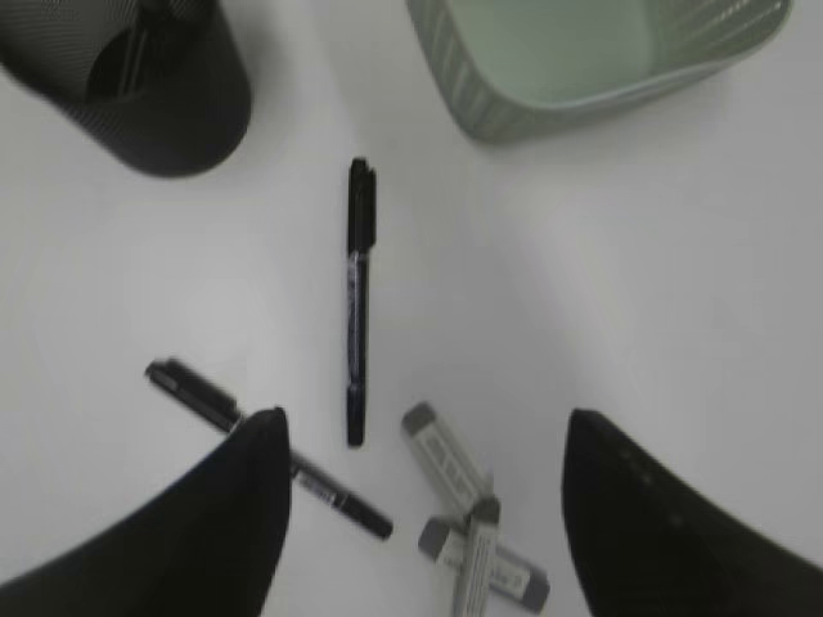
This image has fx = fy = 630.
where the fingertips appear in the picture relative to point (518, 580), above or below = above
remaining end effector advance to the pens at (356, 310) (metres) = 0.189
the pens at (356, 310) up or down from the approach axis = down
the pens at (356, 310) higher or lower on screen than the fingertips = higher
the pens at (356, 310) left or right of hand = left
